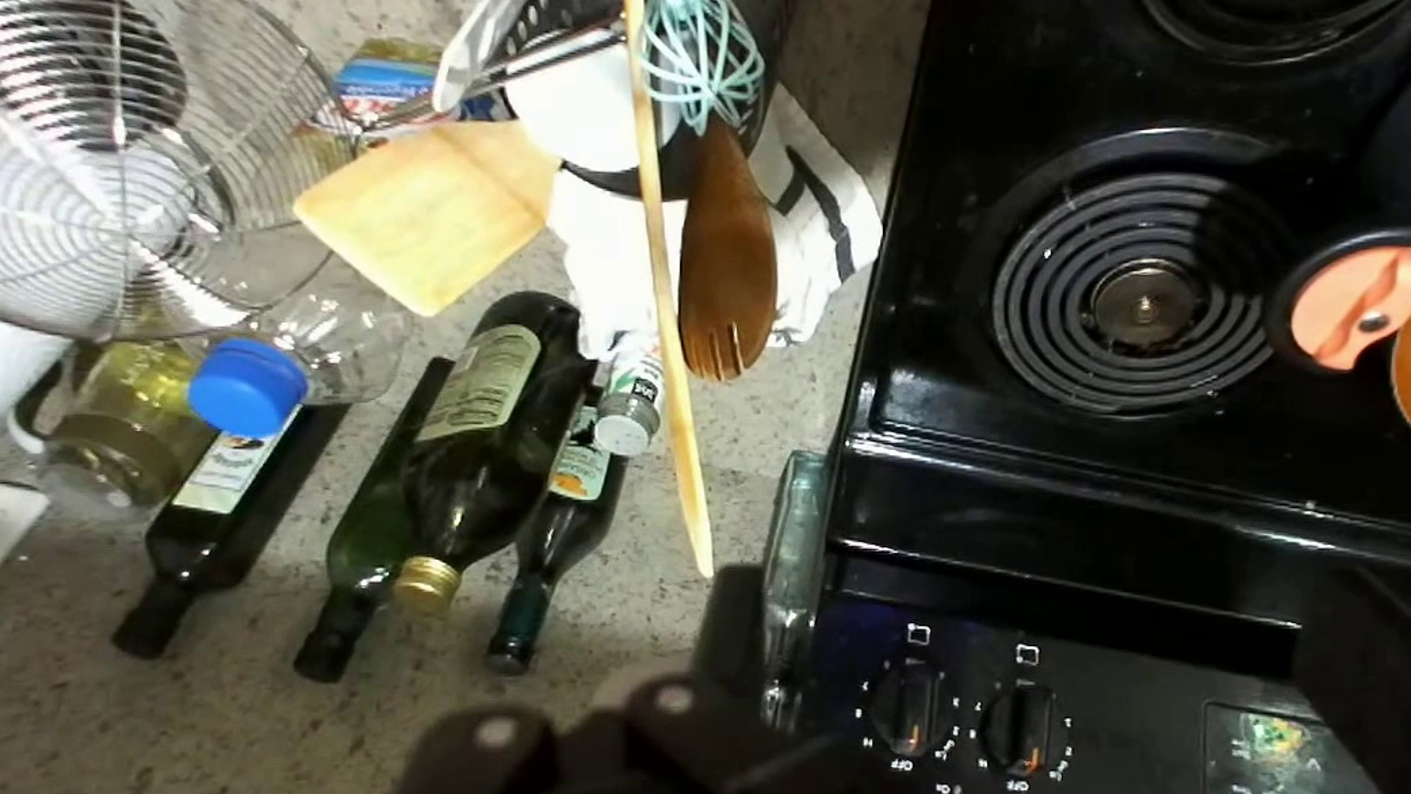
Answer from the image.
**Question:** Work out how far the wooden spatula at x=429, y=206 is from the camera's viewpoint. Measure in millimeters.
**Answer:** Around 377 mm.

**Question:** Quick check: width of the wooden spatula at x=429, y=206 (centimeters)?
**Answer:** Around 6.5 cm.

